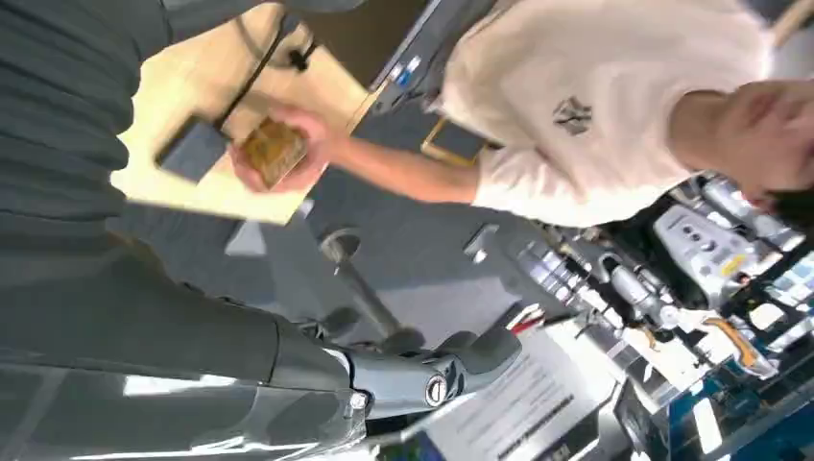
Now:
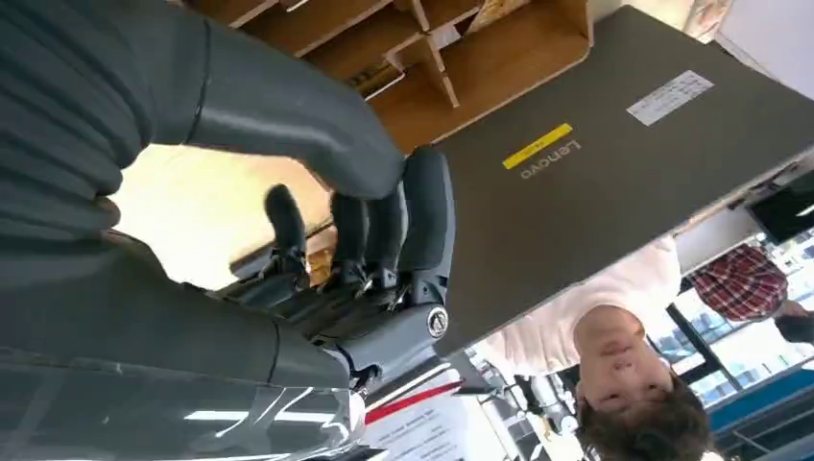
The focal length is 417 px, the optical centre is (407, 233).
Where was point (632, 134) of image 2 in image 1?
out of view
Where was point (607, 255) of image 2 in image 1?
out of view
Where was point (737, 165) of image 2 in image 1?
out of view
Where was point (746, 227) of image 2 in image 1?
out of view
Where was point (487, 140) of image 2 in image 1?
out of view
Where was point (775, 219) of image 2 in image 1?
out of view
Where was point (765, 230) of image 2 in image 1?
out of view
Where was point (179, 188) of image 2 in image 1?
out of view
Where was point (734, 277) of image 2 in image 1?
out of view
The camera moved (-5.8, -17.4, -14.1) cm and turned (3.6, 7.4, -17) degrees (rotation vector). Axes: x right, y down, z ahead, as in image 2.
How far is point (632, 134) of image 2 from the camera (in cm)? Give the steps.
Match in image 1: out of view, so can't triangulate
Depth by eye ~ 38.1 cm
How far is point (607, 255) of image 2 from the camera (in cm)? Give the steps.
Match in image 1: out of view, so can't triangulate
Depth by eye ~ 33.6 cm
